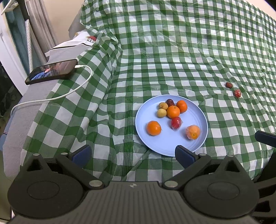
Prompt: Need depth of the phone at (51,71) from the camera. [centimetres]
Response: 27.8 cm

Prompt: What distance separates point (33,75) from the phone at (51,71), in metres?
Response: 0.072 m

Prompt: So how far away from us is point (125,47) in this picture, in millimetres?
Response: 569 mm

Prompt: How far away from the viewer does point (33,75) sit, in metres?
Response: 0.272 m

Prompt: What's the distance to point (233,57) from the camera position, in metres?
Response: 0.497 m

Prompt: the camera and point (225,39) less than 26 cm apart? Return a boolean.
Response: False

